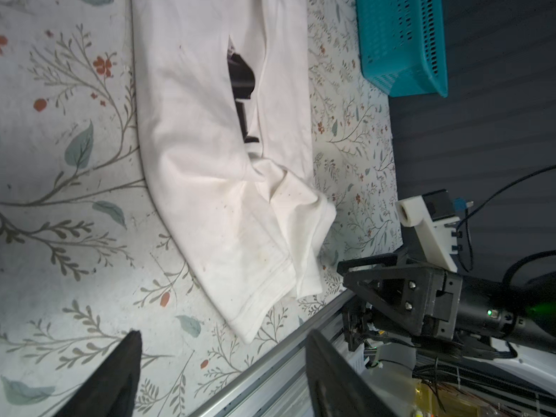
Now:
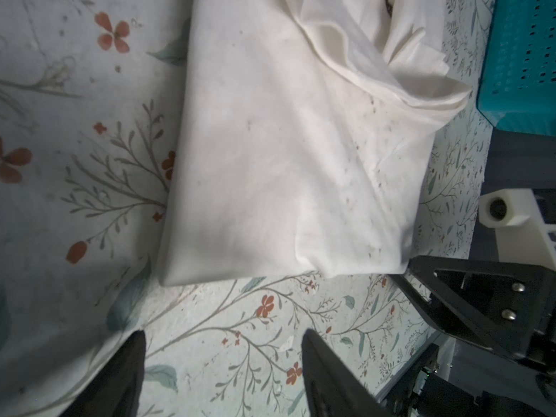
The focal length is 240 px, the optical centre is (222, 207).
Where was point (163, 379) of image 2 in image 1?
[113, 214]
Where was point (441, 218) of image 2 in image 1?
[355, 160]
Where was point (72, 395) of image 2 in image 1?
[44, 202]
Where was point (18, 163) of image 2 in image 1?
[0, 43]
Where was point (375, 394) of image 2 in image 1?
[326, 303]
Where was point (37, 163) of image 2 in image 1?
[11, 45]
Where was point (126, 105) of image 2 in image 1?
[65, 23]
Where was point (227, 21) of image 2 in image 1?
out of view
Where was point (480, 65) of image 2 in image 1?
[356, 45]
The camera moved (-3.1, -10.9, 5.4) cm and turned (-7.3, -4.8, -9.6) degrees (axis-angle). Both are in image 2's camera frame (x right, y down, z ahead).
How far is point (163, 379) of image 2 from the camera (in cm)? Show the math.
Same point in image 1: (113, 214)
Lens distortion: small, but non-square pixels can throw off triangulation
Depth ≈ 11.9 cm
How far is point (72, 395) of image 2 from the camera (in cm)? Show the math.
Same point in image 1: (44, 202)
Lens distortion: small, but non-square pixels can throw off triangulation
Depth ≈ 9.6 cm
